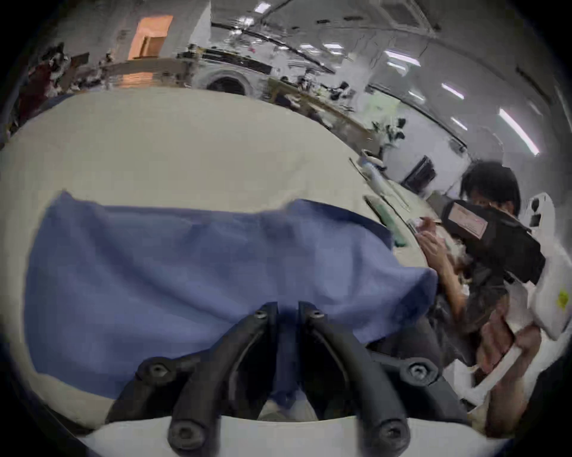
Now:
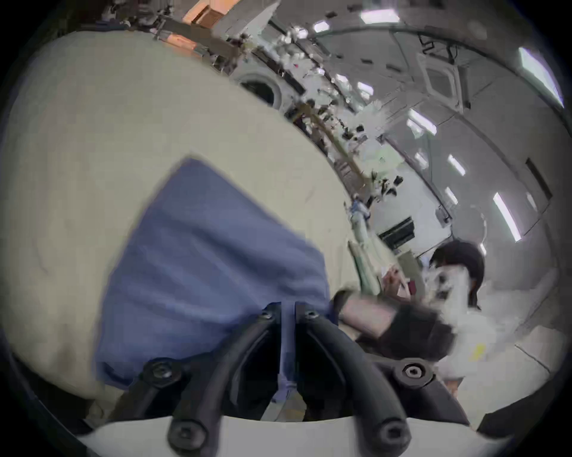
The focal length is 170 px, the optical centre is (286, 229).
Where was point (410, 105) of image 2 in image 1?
[383, 46]
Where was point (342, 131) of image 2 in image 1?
[328, 94]
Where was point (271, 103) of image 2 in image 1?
[242, 93]
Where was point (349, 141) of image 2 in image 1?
[338, 100]
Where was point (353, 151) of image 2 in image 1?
[347, 109]
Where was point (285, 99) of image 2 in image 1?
[256, 84]
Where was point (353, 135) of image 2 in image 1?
[340, 93]
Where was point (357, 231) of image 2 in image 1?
[373, 183]
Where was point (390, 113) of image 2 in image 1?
[367, 61]
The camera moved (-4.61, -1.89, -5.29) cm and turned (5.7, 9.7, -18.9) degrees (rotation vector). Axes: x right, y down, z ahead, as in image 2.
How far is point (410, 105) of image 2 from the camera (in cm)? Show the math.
Same point in image 1: (383, 46)
Lens distortion: too large to triangulate
Depth by eye ≈ 432.8 cm
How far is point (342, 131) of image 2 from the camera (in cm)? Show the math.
Same point in image 1: (328, 94)
Lens distortion: too large to triangulate
Depth by eye ≈ 397.8 cm
